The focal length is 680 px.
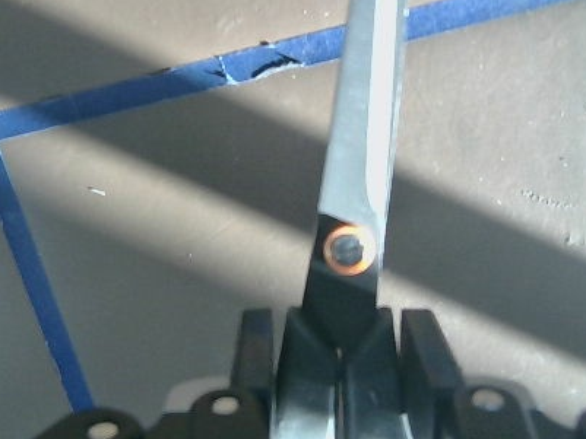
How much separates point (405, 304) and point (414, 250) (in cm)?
2.1

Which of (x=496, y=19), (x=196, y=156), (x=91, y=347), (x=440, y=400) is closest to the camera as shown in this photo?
(x=440, y=400)

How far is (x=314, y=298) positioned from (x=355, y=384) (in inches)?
0.73

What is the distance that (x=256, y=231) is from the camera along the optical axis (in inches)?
9.64

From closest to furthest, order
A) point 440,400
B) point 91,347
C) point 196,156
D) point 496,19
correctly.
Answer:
point 440,400
point 496,19
point 196,156
point 91,347

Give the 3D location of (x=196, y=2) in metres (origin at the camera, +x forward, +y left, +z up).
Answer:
(0.221, 0.032, 0.072)

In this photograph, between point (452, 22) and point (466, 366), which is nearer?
point (452, 22)

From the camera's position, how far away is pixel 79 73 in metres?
0.231

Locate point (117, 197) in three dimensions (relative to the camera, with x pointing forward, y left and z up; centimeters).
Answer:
(24.5, 6.3, 0.8)

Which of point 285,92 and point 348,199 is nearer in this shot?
point 348,199

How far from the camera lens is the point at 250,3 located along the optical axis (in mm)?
220

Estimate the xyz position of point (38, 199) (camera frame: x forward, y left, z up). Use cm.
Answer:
(24.7, 9.2, 0.7)

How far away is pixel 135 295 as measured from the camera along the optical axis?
0.257 meters

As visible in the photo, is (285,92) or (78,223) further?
(78,223)

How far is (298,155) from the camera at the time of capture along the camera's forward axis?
235 mm

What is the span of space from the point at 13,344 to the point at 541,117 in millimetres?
212

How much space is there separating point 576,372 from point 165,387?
0.504 feet

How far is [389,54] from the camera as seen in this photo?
0.417 feet

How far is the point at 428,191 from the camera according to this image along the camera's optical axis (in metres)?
0.235

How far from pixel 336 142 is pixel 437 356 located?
4.6 centimetres

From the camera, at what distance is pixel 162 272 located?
0.253 metres

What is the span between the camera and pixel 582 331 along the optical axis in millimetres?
247
